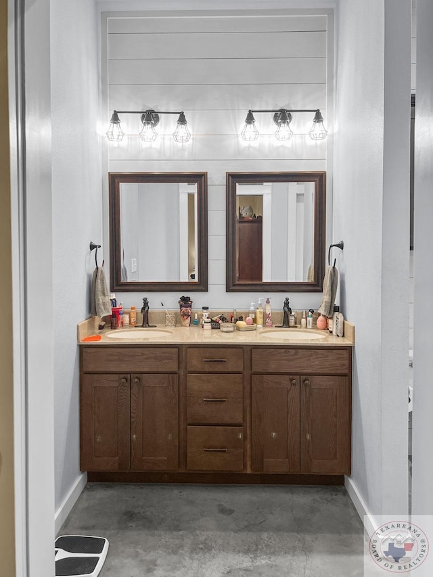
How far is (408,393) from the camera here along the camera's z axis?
2166 mm

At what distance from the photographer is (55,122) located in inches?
88.3

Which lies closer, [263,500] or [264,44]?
[263,500]

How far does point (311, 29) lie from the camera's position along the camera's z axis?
120 inches

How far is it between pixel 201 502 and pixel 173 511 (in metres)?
0.17

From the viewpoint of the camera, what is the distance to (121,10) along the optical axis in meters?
3.04

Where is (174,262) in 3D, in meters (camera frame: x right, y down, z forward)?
(-0.29, -0.18, 3.14)

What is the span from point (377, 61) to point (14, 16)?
1.68 m

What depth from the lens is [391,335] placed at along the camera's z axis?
2055 millimetres

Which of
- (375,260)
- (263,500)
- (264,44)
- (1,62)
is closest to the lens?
(1,62)

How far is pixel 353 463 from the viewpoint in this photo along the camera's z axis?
2541mm

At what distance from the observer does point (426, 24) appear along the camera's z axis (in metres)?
0.88

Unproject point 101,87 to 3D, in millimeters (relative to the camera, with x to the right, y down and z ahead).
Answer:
(-781, -1360, 3084)

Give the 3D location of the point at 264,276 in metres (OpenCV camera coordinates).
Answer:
(0.33, -0.08, 3.12)

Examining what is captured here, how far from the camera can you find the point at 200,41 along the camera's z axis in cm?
307

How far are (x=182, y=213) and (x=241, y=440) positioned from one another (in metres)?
1.53

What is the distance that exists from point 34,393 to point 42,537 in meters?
0.35

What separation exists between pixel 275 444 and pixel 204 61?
8.22 ft

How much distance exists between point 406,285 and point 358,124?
37.9 inches

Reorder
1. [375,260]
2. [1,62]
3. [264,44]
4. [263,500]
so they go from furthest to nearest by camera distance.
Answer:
[264,44]
[263,500]
[375,260]
[1,62]

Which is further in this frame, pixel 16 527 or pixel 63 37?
pixel 63 37

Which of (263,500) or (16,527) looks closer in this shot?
(16,527)

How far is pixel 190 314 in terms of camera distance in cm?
312
